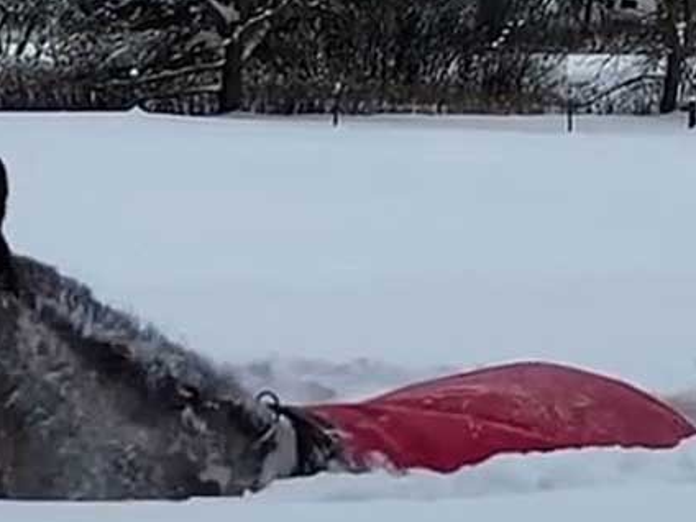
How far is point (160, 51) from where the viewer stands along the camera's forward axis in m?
20.2

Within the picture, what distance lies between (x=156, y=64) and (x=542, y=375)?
1687cm

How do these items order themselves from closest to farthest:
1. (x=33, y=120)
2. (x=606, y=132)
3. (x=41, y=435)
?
(x=41, y=435), (x=33, y=120), (x=606, y=132)

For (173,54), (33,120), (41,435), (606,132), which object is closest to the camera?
(41,435)

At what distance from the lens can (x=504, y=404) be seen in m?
3.54

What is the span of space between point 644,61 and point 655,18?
1.89 feet

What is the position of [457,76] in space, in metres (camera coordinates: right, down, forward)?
(1.28, -2.16, 21.86)

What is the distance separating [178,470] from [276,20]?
17476 millimetres

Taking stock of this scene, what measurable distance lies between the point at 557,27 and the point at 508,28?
77 cm

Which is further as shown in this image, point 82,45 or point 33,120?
point 82,45

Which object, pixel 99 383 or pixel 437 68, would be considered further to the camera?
pixel 437 68

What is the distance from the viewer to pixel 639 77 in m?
22.0

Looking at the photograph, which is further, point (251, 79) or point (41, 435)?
point (251, 79)

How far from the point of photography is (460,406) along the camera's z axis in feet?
11.5

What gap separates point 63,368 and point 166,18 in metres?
17.5

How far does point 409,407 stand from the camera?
3.51m

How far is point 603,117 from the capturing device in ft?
65.5

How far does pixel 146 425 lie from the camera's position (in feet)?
10.3

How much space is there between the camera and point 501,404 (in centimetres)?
354

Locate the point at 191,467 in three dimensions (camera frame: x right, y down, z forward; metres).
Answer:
(-0.26, 0.35, 3.11)

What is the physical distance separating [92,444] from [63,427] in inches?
2.3

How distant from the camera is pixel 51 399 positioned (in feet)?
10.2

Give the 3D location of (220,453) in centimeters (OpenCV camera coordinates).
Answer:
(-22, 33, 314)
